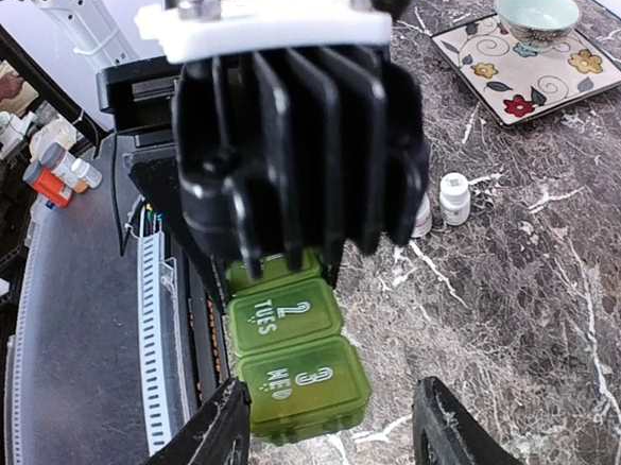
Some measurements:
Q: How far do the fingertips need to slide left or right to match up with the bottle at column 453, row 196?
A) right 108 millimeters
B) left 108 millimeters
A: A
Q: how far do I still have to push forward to be even with the bottle at column 453, row 196
A) 145 millimeters
B) 223 millimeters
A: B
